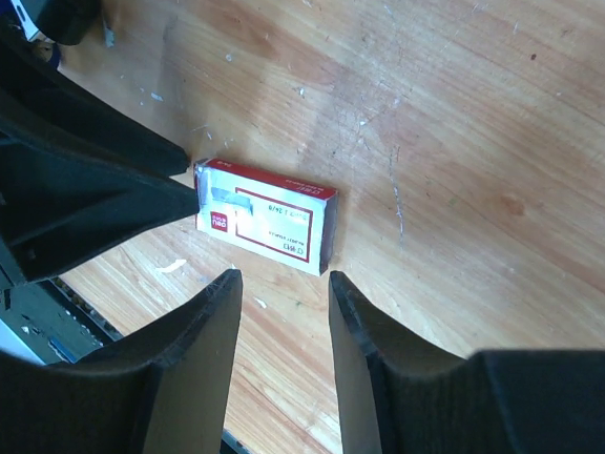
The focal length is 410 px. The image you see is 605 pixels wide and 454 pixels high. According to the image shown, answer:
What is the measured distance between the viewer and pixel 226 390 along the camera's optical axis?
0.122 meters

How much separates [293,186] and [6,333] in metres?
0.474

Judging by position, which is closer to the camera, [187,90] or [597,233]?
[597,233]

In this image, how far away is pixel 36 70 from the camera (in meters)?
0.160

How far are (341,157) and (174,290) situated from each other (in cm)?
16.0

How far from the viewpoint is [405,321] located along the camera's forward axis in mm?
188

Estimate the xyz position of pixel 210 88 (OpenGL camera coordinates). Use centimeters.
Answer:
(-4.4, 6.6, -19.5)

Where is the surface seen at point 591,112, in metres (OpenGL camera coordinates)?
(0.089, 0.035, -0.124)

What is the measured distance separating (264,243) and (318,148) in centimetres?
5.3

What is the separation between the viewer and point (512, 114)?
13.5cm

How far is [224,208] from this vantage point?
20.3 centimetres

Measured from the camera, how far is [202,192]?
0.676 feet

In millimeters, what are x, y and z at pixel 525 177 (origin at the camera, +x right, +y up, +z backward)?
(77, 17, -141)

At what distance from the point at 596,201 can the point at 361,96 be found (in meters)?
0.089

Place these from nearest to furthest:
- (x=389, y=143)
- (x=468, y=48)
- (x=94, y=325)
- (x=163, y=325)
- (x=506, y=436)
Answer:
1. (x=506, y=436)
2. (x=163, y=325)
3. (x=468, y=48)
4. (x=389, y=143)
5. (x=94, y=325)

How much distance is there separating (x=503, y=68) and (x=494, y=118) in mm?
16

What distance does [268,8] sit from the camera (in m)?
0.165

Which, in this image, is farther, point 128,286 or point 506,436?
point 128,286

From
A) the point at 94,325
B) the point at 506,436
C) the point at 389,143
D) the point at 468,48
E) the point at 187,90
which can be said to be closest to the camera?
the point at 506,436

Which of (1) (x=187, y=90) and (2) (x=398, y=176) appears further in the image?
(1) (x=187, y=90)

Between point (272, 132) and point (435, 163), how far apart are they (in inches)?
2.90

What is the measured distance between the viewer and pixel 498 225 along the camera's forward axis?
151 mm

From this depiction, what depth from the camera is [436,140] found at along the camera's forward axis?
151 mm
